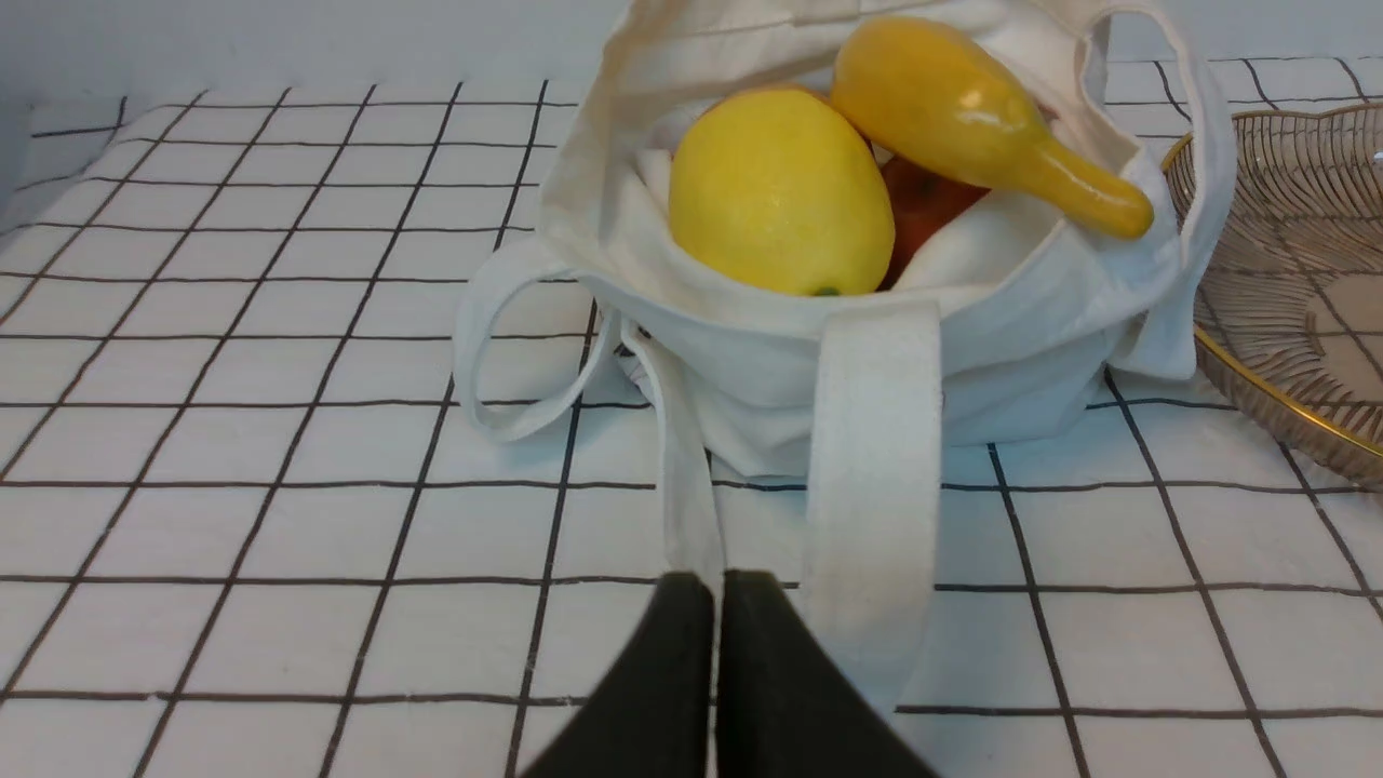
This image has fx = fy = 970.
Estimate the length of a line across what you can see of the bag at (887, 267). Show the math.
Actual size ≈ 19.8 cm
Edge pixels: (599, 69), (1086, 403)
Size in pixels = √((1086 − 599)² + (403 − 69)²) = 591 px
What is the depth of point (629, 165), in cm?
35.1
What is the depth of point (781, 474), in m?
0.31
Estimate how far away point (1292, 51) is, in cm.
52.9
